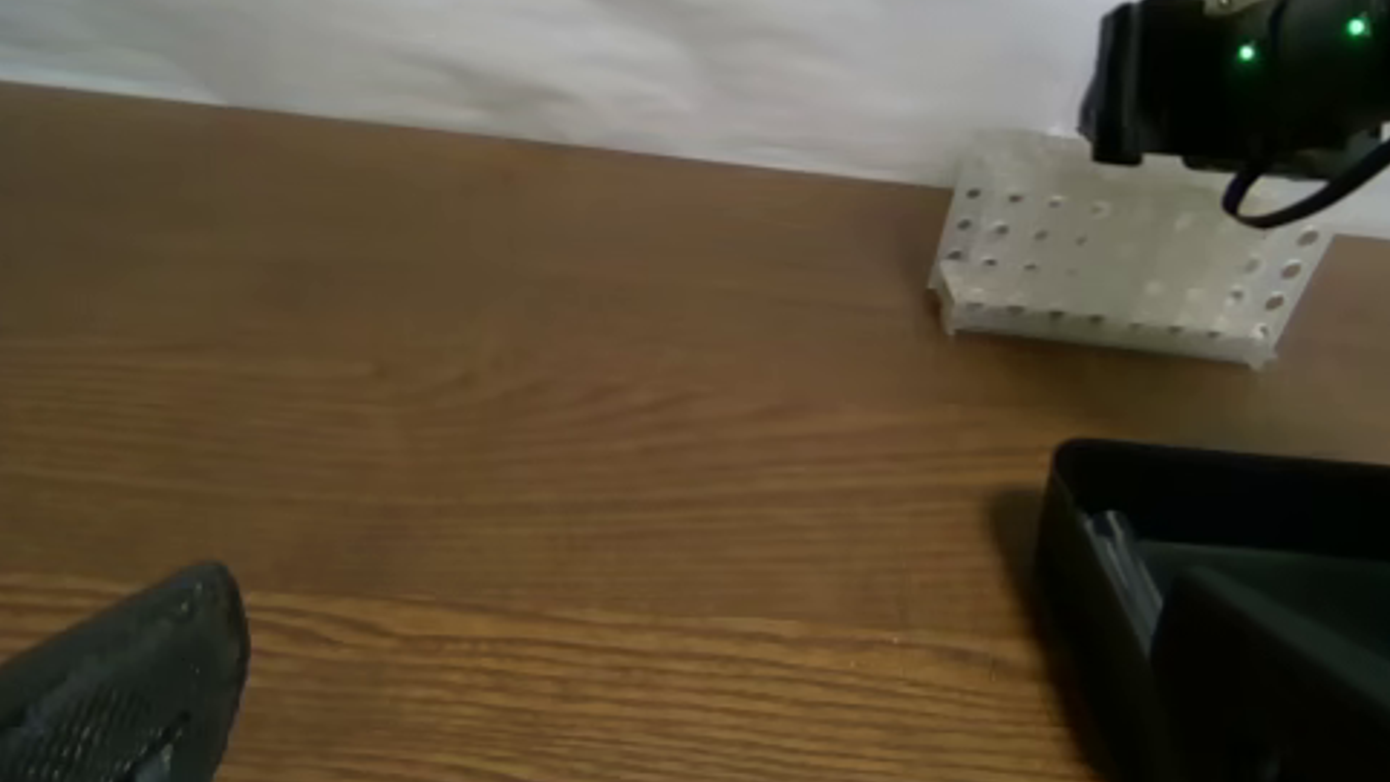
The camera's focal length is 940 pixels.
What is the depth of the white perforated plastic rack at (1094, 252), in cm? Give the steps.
Real size ≈ 18.5 cm
Edge pixels: (946, 228), (1313, 267)
Size in pixels = √((1313 − 946)² + (267 − 228)²) = 369 px
Depth = focal length × real size ÷ size in pixels = 940 × 18.5 ÷ 369 = 47.1 cm
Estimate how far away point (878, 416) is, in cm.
41.7
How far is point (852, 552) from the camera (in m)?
0.34
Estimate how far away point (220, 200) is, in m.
0.50
